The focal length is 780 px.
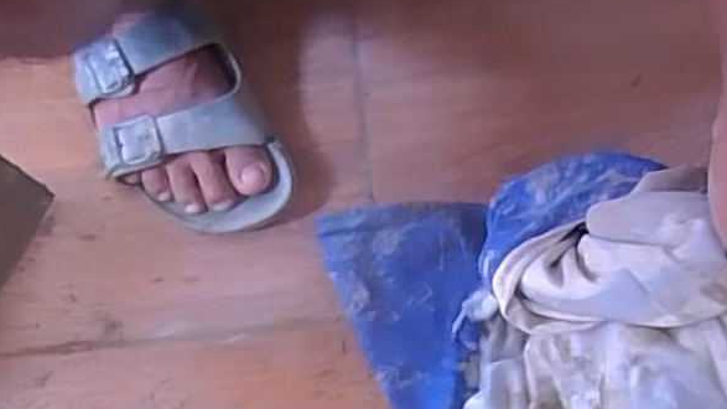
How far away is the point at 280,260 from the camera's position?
20.69 inches

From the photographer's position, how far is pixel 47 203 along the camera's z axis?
0.535m

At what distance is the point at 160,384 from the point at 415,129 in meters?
0.246

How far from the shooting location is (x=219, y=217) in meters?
0.523

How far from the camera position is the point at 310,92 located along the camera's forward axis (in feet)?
1.858

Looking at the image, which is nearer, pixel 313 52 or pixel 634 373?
pixel 634 373

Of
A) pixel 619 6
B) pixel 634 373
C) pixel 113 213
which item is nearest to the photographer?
pixel 634 373

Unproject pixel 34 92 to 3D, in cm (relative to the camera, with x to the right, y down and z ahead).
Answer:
(-23.7, -8.0, 57.4)

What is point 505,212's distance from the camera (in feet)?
1.348

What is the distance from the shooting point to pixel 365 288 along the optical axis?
50.7cm

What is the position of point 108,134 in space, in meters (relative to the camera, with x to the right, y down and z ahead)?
(-0.167, -0.045, 0.520)

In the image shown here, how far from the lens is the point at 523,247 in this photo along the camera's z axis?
37.4 centimetres

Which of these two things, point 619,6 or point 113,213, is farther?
point 619,6

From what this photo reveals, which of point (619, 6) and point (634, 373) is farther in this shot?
point (619, 6)

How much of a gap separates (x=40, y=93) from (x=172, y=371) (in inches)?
9.05

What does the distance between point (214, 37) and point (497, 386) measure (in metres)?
0.296

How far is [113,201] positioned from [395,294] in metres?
0.204

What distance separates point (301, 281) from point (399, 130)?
131mm

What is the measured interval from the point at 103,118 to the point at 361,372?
0.242 m

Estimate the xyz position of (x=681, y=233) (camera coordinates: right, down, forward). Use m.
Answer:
(0.135, 0.013, 0.324)

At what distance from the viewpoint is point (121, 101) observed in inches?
20.63

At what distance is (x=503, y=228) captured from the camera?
1.329ft

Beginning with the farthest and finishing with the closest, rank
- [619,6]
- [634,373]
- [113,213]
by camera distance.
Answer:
[619,6]
[113,213]
[634,373]
